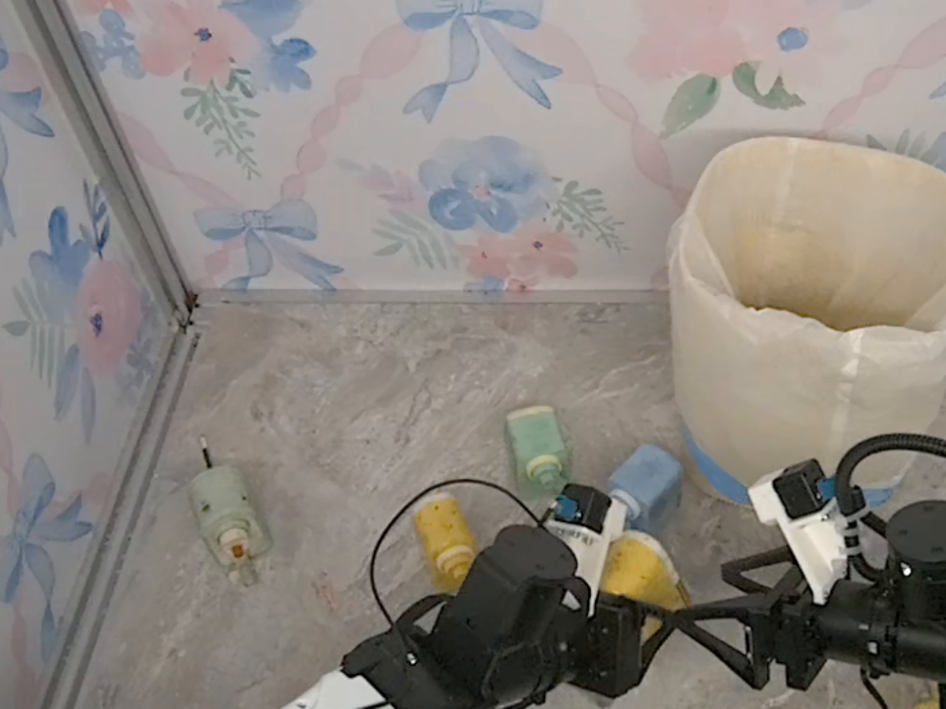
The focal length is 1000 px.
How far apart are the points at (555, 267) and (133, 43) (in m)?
0.508
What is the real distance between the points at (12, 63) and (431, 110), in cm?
38.9
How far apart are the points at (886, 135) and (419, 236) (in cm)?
54.6
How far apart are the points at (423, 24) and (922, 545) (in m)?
0.705
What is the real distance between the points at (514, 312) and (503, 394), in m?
0.127
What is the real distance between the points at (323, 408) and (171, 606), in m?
0.267
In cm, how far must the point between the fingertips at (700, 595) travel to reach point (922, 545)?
20.2
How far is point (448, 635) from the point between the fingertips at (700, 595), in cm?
21.2
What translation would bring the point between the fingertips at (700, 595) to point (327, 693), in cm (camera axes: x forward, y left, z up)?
-18.8, 23.3, -2.0
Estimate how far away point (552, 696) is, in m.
0.710
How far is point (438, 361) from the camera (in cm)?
117.3
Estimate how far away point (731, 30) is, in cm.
100.2
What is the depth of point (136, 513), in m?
1.064
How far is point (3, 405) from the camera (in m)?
0.908
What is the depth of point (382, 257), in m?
1.218
